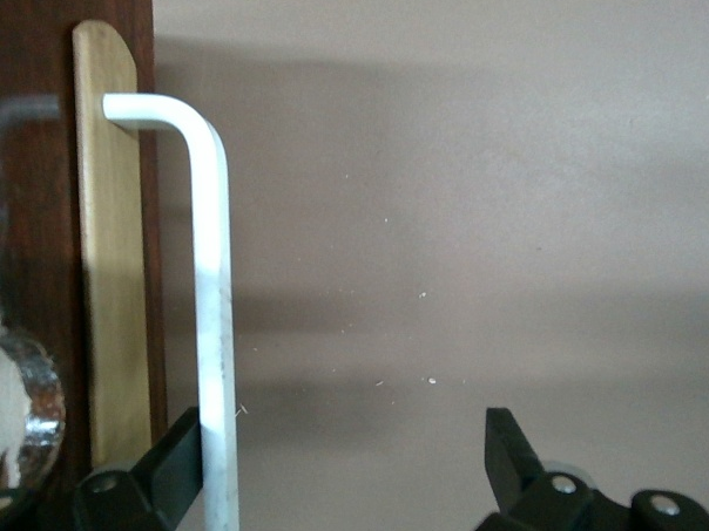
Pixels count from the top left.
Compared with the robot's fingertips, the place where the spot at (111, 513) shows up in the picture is lower.
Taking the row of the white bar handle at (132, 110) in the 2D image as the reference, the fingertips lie below it.
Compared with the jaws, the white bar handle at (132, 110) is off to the left.
